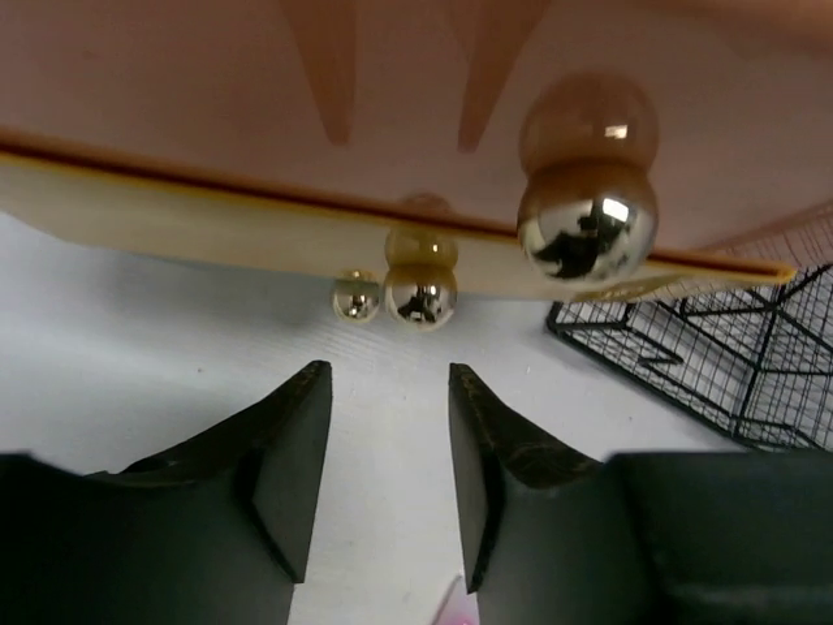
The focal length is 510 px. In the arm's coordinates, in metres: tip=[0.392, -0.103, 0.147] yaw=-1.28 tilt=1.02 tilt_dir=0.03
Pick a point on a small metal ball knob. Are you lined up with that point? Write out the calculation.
Small metal ball knob: pixel (421, 292)
Spot straight below the gripper: (302, 367)
Error right in the image ~ 0.006 m
Error up in the image ~ 0.023 m
Image right, in the arm's axes = (cos(yaw), sin(yaw)) = (cos(-1.28), sin(-1.28)) = (0.287, -0.958)
Image up, in the arm's axes = (-sin(yaw), cos(yaw)) = (0.958, 0.287)
Move = error right * image right + error up * image up = 0.006 * (0.287, -0.958) + 0.023 * (0.958, 0.287) = (0.024, 0.001) m
Target = tip + move = (0.392, -0.103) + (0.024, 0.001) = (0.416, -0.102) m
Length of the move = sqrt(0.024**2 + 0.001**2) = 0.024 m
Lined up (within 0.02 m)? 0.024 >= 0.02, so no
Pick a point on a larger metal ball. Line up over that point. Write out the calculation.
Larger metal ball: pixel (588, 215)
Spot straight below the gripper: (302, 367)
Error right in the image ~ 0.004 m
Error up in the image ~ 0.027 m
Image right, in the arm's axes = (cos(yaw), sin(yaw)) = (cos(-1.28), sin(-1.28)) = (0.287, -0.958)
Image up, in the arm's axes = (-sin(yaw), cos(yaw)) = (0.958, 0.287)
Move = error right * image right + error up * image up = 0.004 * (0.287, -0.958) + 0.027 * (0.958, 0.287) = (0.027, 0.004) m
Target = tip + move = (0.392, -0.103) + (0.027, 0.004) = (0.419, -0.099) m
Length of the move = sqrt(0.027**2 + 0.004**2) = 0.027 m
Lined up before the move (within 0.02 m)? 0.027 >= 0.02, so no
